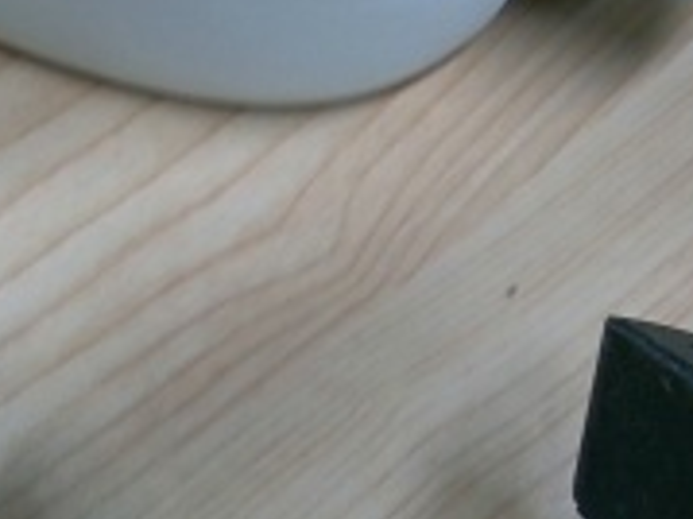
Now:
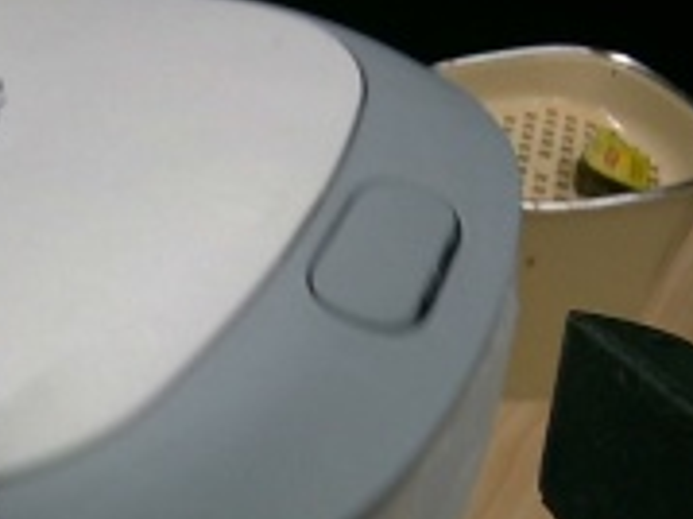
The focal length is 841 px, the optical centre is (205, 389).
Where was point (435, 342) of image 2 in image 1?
out of view
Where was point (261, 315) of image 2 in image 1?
out of view
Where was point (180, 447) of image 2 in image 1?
out of view
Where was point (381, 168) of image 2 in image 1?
out of view
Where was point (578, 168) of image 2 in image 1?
out of view
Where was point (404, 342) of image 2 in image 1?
out of view
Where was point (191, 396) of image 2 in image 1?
out of view
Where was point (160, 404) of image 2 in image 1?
out of view
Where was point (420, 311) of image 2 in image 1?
out of view
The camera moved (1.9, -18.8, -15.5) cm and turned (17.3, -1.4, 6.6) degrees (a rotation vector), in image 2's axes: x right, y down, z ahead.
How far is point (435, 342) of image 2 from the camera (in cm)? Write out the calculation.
Same point in image 1: out of view, so can't triangulate
Depth: about 13.8 cm
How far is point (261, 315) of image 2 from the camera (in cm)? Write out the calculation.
Same point in image 1: out of view, so can't triangulate
Depth: about 13.8 cm
